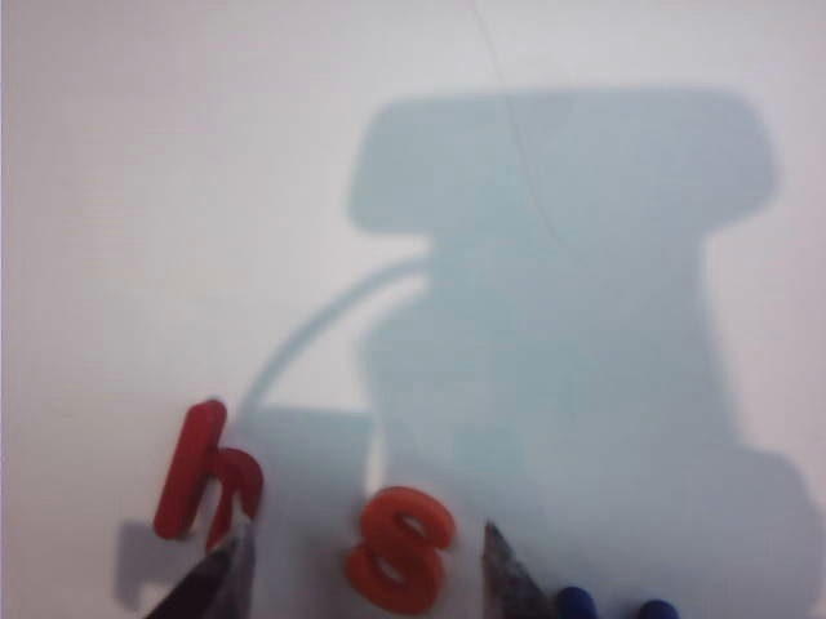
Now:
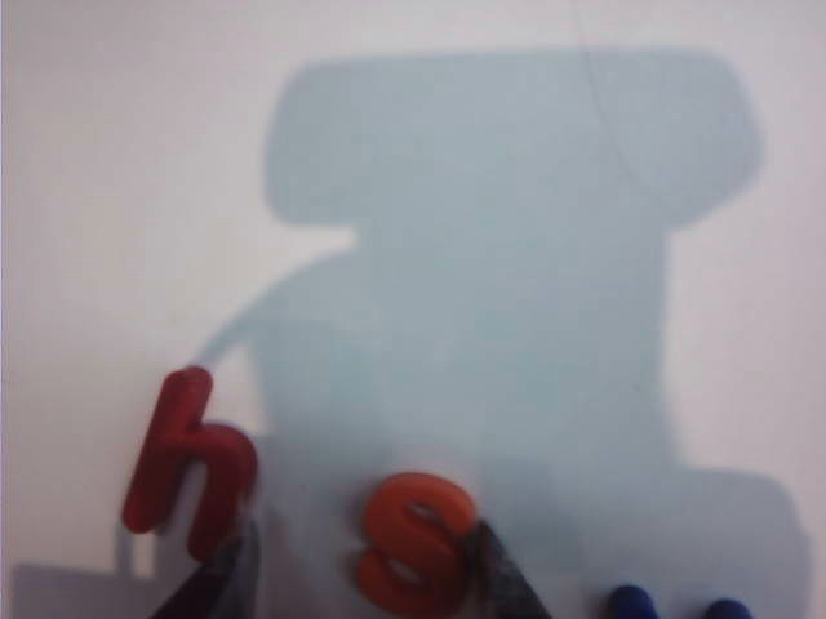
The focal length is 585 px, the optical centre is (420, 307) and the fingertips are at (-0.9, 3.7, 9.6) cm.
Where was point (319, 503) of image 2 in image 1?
[316, 514]
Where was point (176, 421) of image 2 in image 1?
[196, 446]
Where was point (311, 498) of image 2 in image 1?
[309, 510]
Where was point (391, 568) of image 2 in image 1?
[380, 568]
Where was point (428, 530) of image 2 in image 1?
[412, 536]
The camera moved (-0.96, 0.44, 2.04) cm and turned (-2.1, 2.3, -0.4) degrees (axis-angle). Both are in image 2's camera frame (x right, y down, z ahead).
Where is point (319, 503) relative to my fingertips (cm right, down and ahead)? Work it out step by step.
In image 1: (316, 514)
Lens distortion: small
With the camera's turn undone = (316, 514) rotated by (2.1, -2.3, 0.4) degrees = (292, 491)
Parallax in x = 292 − 319 = -27 px
Pixels from centre = 292 − 420 = -128 px
Depth = (focal length × move right − pixels from centre × move ahead) / parallax = (585 × (-0.96) − (-128) × 2.04) / (-27) = (-561.6 − (-261.12)) / (-27) = -300.48 / (-27) = 11.1 cm
Right of the camera = (x − centre x) × depth / focal length = (319 − 420) × 11.1 / 585 = -1.9 cm
Down from the camera = (y − centre y) × depth / focal length = (503 − 307) × 11.1 / 585 = 3.7 cm
From the fingertips = (right, down, depth) − fingertips = (-1.9, 3.7, 11.1) − (-0.9, 3.7, 9.6) = (-1.0, 0.0, 1.5) cm
Between the fingers? maybe
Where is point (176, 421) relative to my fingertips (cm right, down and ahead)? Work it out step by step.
In image 1: (196, 446)
Lens distortion: small
With the camera's turn undone = (196, 446) rotated by (2.1, -2.3, 0.4) degrees = (170, 424)
Parallax in x = 170 − 176 = -6 px, too small to triangulate
Estimated depth ≈ 10.4 cm
Right of the camera = (x − centre x) × depth / focal length = (176 − 420) × 10.4 / 585 = -4.3 cm
Down from the camera = (y − centre y) × depth / focal length = (421 − 307) × 10.4 / 585 = 2.0 cm
From the fingertips = (right, down, depth) − fingertips = (-4.3, 2.0, 10.4) − (-0.9, 3.7, 9.6) = (-3.4, -1.7, 0.8) cm
Between the fingers? no
